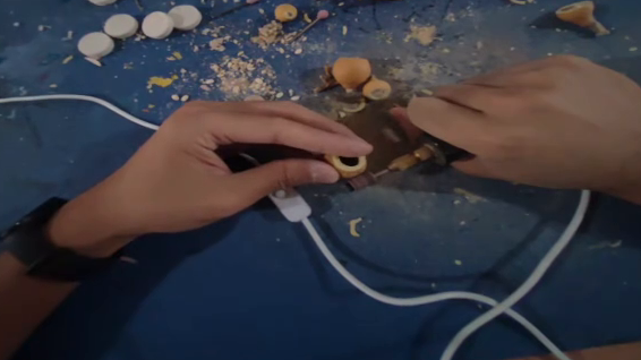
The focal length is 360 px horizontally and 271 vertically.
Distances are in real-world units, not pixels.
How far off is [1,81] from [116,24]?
0.367ft

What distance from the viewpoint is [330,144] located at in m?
0.171

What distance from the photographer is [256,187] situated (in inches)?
7.17

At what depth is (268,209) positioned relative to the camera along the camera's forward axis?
232mm

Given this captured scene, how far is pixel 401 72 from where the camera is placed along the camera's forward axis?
0.753ft

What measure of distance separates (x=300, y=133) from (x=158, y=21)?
17.8cm

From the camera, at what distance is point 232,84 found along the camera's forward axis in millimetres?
235

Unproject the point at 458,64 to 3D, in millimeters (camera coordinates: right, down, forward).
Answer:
(91, -99, 228)

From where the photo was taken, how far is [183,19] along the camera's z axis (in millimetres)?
233

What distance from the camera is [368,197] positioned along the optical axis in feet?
0.747

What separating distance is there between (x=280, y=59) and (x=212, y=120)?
0.110 m

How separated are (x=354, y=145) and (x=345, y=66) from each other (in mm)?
82

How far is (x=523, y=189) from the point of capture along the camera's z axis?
8.84 inches

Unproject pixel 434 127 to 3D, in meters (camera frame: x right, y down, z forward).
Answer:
(0.056, -0.034, 0.180)

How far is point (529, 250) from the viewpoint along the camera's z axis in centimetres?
22.4

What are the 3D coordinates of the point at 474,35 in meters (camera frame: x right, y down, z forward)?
(0.106, -0.127, 0.229)

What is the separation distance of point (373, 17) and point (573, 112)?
0.152 metres
